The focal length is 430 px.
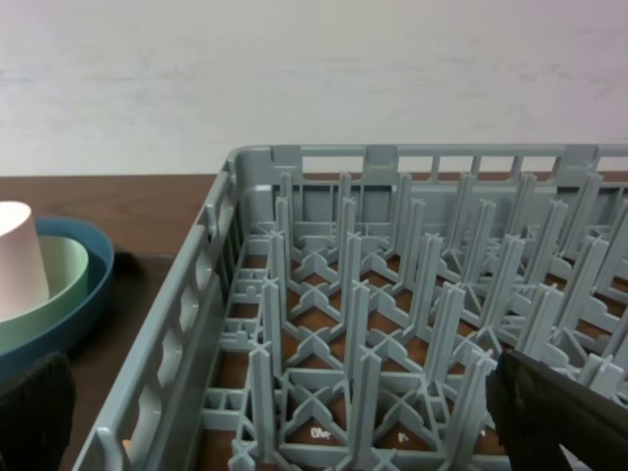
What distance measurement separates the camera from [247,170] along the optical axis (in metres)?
0.423

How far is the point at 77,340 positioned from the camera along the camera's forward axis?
0.301 metres

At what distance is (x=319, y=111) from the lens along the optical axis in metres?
0.560

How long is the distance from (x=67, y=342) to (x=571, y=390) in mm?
313

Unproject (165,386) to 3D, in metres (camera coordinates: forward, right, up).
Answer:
(0.212, -0.077, -0.078)

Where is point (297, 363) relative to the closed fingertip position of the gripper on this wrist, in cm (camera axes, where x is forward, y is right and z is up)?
(20.4, -0.3, -5.5)

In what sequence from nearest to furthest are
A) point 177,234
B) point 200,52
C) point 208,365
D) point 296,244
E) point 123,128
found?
point 208,365 → point 296,244 → point 177,234 → point 200,52 → point 123,128

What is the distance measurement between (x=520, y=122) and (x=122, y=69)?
0.519m

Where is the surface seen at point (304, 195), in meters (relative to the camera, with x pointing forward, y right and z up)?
(0.436, -0.011, 0.041)

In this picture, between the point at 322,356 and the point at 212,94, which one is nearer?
the point at 322,356

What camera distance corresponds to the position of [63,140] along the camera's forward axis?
0.582 metres

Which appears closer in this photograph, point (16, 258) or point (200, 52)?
point (16, 258)

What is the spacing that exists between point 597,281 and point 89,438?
389 millimetres

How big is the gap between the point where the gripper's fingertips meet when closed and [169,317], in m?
0.140

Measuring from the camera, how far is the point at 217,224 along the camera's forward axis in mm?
326

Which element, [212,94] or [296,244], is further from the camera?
[212,94]

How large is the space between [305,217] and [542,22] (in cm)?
35.7

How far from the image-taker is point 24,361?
10.51 inches

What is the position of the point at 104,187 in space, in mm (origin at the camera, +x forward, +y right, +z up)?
(573, -296, 67)

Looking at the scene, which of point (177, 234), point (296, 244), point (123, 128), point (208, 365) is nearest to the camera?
point (208, 365)

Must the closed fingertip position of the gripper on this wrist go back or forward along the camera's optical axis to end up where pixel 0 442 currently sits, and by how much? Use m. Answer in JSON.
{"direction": "back", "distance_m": 0.029}

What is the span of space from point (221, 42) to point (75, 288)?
0.355 meters

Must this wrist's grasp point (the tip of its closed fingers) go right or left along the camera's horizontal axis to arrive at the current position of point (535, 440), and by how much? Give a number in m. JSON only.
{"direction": "right", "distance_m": 0.052}

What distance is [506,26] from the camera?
509 mm

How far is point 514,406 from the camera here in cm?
9.0

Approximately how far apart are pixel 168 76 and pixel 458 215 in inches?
15.61

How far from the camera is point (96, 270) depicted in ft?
1.140
